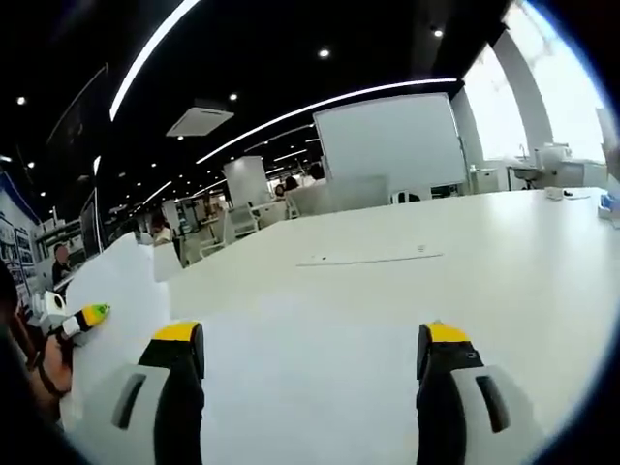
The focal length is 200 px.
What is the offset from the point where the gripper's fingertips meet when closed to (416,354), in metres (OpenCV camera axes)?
(0.085, 0.053, 0.018)

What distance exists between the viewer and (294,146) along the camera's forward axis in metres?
5.129

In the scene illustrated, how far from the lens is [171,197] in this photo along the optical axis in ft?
14.719

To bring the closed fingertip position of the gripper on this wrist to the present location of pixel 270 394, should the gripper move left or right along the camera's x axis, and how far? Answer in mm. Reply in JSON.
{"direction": "left", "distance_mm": 47}

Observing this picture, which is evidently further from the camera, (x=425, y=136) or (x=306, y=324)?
(x=425, y=136)

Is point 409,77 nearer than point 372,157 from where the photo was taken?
No

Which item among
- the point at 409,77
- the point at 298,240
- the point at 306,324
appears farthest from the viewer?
the point at 409,77

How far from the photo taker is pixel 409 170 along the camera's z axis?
3.537 feet

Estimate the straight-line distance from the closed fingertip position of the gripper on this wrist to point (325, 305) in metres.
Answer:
0.147

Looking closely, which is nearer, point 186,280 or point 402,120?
point 186,280

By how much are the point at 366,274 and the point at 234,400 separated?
10.53 inches

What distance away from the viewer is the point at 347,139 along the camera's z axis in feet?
3.655

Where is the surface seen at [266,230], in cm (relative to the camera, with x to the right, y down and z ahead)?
(-21.8, -2.7, 100.4)

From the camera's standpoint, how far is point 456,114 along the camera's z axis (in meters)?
3.399

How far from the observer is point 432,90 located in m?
3.237

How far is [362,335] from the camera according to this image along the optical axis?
0.193 metres

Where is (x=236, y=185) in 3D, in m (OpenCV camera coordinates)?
(-1.938, -1.313, 5.014)

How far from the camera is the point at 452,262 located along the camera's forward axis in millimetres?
273

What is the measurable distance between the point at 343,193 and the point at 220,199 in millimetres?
4615

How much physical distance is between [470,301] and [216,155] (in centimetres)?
545.4

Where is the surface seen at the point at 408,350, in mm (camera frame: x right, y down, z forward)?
(92, 108, 154)

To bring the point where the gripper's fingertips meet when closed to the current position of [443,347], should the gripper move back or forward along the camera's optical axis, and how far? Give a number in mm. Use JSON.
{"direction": "back", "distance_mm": 58}

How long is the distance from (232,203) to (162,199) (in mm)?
2118

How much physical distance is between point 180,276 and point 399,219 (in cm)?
72.8

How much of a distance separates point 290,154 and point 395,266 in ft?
17.896

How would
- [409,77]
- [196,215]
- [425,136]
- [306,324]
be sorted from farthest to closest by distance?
[196,215] → [409,77] → [425,136] → [306,324]

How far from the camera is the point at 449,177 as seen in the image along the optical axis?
3.334ft
